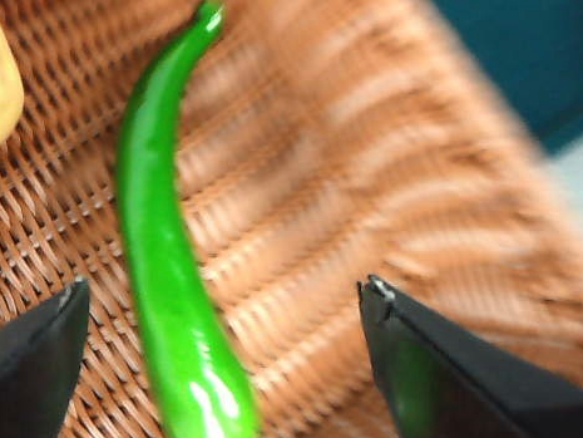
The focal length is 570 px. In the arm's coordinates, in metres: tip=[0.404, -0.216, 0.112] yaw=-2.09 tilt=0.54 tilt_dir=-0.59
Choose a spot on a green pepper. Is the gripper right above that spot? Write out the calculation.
Green pepper: pixel (168, 256)
Spot straight below the gripper: (219, 293)
Error right in the image: about -0.017 m
Error up in the image: about 0.012 m
Image right, in the arm's axes = (cos(yaw), sin(yaw)) = (cos(-2.09), sin(-2.09)) = (-0.496, -0.868)
Image up, in the arm's axes = (-sin(yaw), cos(yaw)) = (0.868, -0.496)
Move = error right * image right + error up * image up = -0.017 * (-0.496, -0.868) + 0.012 * (0.868, -0.496) = (0.019, 0.009) m
New position = tip + move = (0.404, -0.216) + (0.019, 0.009) = (0.423, -0.207) m
Length of the move = sqrt(0.019^2 + 0.009^2) = 0.021 m
Lined up (within 0.02 m)? 0.021 >= 0.02, so no
